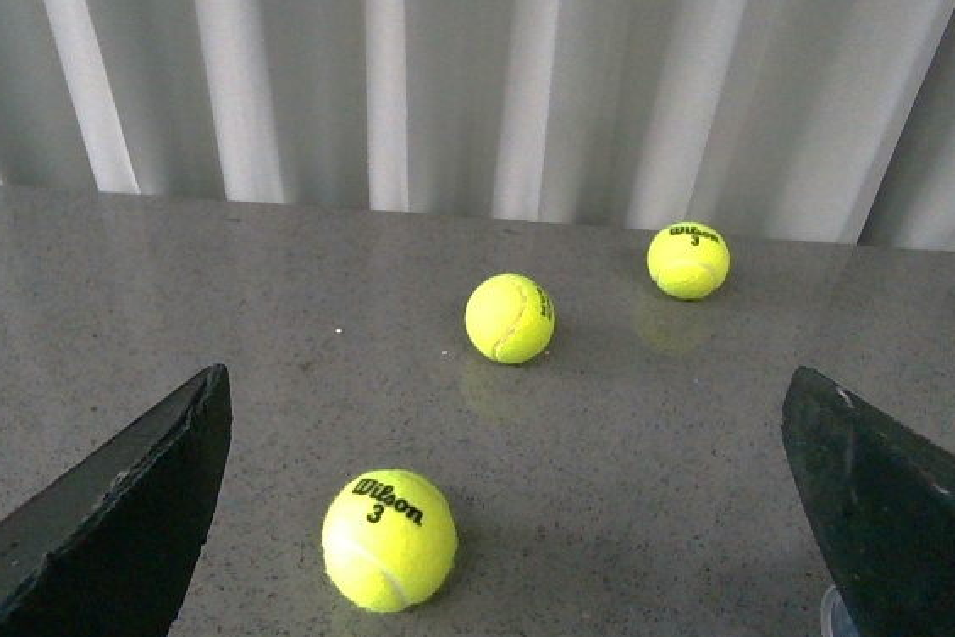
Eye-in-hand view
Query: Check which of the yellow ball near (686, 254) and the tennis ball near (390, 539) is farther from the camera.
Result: the yellow ball
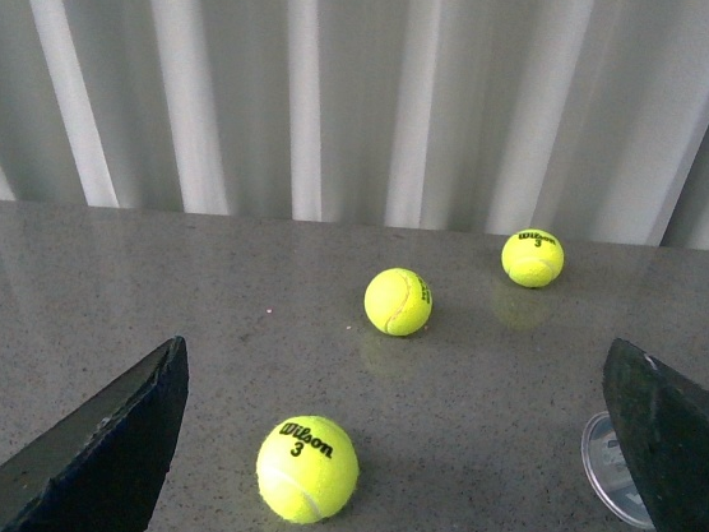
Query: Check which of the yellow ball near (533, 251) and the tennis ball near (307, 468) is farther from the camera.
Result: the yellow ball
